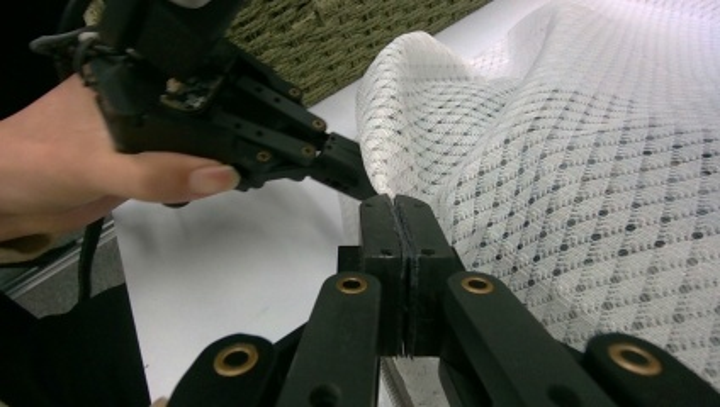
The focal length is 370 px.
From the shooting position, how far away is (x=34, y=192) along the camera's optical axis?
0.167m

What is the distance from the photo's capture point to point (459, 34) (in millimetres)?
349

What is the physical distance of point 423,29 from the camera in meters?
0.347

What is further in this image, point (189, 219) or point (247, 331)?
point (189, 219)

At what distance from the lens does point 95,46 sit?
0.148 m

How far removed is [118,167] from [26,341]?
281mm

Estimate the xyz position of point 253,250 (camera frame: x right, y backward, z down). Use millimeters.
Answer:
(-69, -243, 31)

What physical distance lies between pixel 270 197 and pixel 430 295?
0.690 ft

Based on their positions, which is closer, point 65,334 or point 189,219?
point 189,219

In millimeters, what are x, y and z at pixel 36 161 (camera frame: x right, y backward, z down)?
(-140, -159, -18)

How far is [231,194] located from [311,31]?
0.143 metres

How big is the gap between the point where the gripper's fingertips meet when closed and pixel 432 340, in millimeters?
42

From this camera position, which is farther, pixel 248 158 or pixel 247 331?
pixel 247 331

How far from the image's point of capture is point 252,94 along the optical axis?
0.177 meters

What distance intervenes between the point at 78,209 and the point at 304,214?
0.410ft

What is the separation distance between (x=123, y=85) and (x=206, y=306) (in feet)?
0.444

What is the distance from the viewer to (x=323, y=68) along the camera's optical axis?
1.035ft

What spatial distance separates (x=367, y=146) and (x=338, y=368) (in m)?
0.116

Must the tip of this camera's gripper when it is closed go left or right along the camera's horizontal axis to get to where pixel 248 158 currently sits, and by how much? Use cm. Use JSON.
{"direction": "left", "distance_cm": 5.7}

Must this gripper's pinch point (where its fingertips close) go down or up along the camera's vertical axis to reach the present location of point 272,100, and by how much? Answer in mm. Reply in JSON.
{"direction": "up", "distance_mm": 57}

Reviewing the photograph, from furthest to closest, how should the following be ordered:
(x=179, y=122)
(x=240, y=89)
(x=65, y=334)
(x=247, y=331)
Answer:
(x=65, y=334) > (x=247, y=331) > (x=240, y=89) > (x=179, y=122)

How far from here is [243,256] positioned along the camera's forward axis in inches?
9.52

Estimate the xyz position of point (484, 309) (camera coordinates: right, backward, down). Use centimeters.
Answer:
(2.1, -6.2, 1.8)

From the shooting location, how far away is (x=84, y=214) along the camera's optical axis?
19.3 centimetres

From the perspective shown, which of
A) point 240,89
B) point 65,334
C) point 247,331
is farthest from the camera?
point 65,334

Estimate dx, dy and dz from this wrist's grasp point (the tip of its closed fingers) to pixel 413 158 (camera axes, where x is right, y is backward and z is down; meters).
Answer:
(0.016, -0.055, -0.027)

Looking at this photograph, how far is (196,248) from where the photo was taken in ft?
0.838
